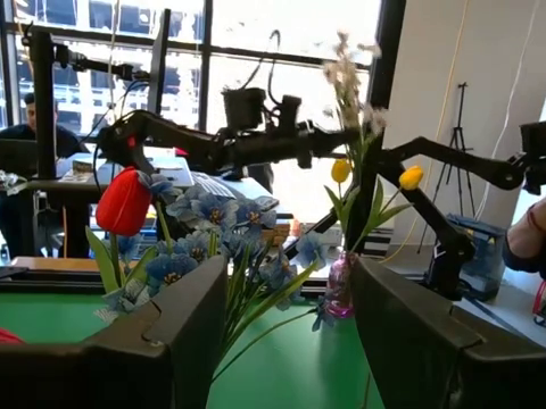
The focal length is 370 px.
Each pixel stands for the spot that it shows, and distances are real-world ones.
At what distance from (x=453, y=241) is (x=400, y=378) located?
2.792 feet

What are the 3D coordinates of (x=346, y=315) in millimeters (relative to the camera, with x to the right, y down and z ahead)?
(152, 231, 771)

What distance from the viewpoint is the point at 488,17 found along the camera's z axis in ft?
10.315

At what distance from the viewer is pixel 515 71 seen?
325.3 cm

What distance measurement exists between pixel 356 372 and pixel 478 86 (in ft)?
11.211

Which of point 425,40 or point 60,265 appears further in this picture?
point 425,40

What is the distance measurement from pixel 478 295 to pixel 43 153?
11.791ft

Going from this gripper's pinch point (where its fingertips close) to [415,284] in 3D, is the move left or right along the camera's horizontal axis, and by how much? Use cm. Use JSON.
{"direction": "right", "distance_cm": 2.7}

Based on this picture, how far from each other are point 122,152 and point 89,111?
270.0 cm

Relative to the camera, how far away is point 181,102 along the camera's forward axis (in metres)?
3.354

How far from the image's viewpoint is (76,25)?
3.031 meters

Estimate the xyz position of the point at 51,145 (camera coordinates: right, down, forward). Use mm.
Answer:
(-641, -170, 1035)

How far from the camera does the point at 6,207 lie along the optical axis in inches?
78.21

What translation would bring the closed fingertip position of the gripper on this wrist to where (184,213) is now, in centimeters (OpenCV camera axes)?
(-6.5, -1.4, 13.7)

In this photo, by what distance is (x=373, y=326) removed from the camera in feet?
0.293

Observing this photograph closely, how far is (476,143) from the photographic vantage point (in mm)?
3415

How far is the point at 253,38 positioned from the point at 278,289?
11.033ft

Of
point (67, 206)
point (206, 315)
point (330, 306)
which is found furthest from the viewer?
point (67, 206)

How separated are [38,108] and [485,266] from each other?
3691mm

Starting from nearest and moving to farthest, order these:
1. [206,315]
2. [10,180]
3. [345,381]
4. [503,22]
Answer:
[206,315], [345,381], [10,180], [503,22]

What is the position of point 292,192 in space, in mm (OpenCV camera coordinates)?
(177, -108, 3369)

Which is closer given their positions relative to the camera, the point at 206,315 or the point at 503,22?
the point at 206,315

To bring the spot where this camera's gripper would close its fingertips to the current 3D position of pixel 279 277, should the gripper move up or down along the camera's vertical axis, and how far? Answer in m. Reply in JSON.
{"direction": "down", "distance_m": 0.037}

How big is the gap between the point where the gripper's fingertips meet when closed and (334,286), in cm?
69.0

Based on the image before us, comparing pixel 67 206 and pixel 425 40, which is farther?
pixel 425 40

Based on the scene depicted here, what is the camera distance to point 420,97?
3.305 meters

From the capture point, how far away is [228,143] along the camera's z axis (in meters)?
0.663
